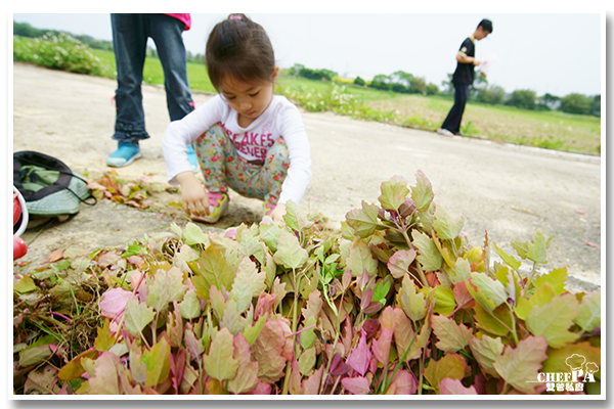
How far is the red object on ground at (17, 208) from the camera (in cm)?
120.4
